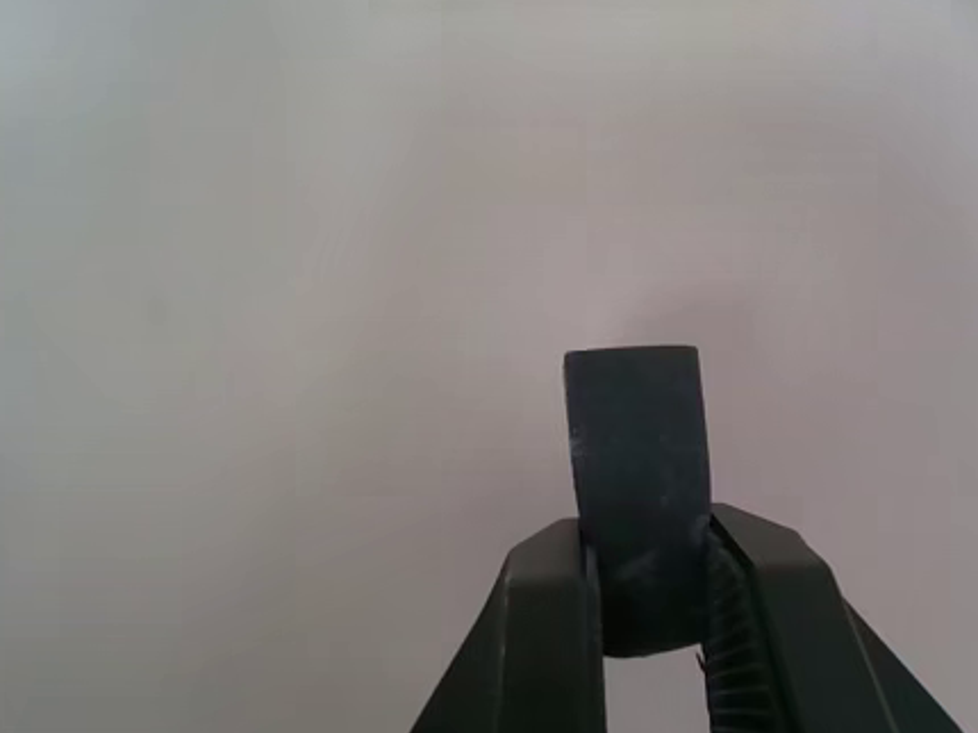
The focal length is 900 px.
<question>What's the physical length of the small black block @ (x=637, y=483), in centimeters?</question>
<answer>approx. 3.1 centimeters</answer>
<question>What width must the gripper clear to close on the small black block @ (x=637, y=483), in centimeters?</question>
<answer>approx. 1.3 centimeters</answer>
